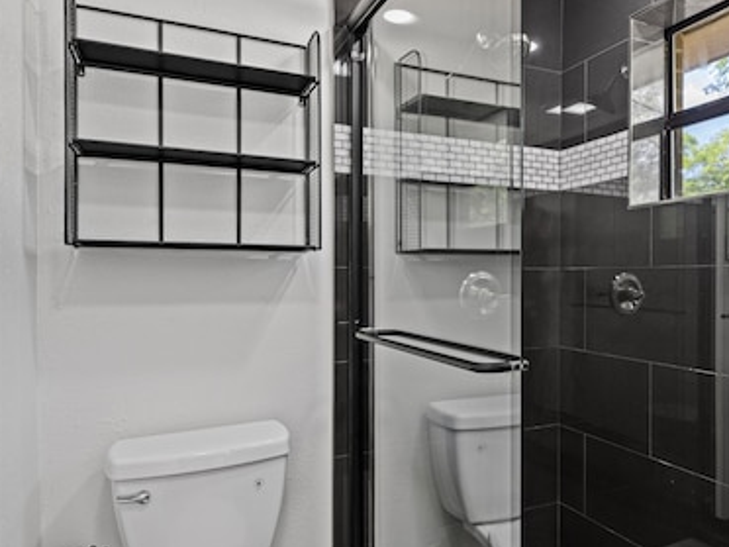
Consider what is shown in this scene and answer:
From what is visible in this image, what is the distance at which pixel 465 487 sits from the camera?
1.30 meters

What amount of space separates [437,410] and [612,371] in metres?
0.94

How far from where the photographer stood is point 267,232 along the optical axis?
1855 mm

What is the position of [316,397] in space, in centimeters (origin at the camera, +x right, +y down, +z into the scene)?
(-14, 39, 192)

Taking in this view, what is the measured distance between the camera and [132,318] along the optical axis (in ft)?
5.76

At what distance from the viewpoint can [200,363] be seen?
5.93ft

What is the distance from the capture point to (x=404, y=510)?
1.59 m

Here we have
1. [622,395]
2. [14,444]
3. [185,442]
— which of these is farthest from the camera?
[622,395]

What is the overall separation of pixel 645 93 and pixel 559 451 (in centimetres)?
135

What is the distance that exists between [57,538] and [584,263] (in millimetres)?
1849

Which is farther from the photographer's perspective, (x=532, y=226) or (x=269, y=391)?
(x=532, y=226)

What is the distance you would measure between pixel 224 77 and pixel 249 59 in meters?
0.14

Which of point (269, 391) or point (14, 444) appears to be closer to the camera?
point (14, 444)

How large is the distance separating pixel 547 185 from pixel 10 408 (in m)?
1.82

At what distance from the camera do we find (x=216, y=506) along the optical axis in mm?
1602

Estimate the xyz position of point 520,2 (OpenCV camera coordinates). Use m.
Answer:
(0.30, -0.51, 1.11)

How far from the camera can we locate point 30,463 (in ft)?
5.12

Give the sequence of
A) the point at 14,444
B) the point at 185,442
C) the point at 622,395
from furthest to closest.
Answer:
the point at 622,395, the point at 185,442, the point at 14,444

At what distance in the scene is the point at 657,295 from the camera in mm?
1851

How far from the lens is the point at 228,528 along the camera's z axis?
1.61 meters

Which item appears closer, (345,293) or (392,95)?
(392,95)

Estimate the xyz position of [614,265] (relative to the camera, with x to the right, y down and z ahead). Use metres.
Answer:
(0.89, -0.03, 2.03)

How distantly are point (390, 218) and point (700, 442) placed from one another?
114 cm
